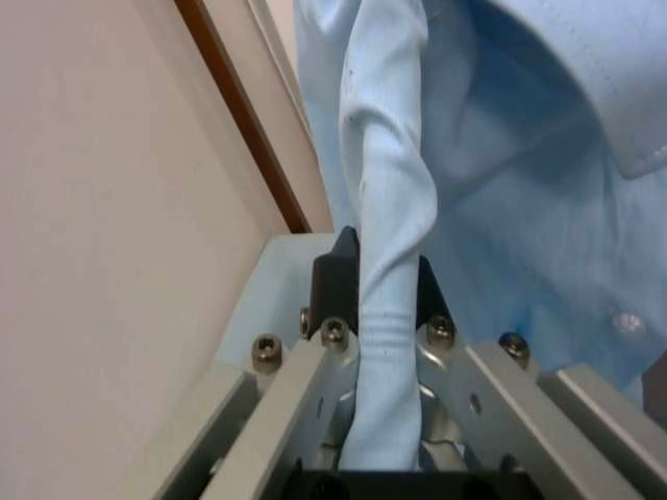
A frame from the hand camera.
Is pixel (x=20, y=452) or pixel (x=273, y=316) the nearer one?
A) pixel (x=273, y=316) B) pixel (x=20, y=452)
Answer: B) pixel (x=20, y=452)
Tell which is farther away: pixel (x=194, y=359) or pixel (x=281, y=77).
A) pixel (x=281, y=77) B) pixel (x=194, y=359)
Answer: A) pixel (x=281, y=77)
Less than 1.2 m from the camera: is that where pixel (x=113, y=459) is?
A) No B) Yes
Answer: B) Yes
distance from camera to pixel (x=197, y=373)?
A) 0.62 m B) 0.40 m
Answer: A) 0.62 m
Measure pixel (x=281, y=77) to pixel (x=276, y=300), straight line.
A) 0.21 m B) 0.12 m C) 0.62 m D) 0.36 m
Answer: C) 0.62 m
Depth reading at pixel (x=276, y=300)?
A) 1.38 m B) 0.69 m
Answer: B) 0.69 m
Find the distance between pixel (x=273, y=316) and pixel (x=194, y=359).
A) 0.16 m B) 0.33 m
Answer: A) 0.16 m
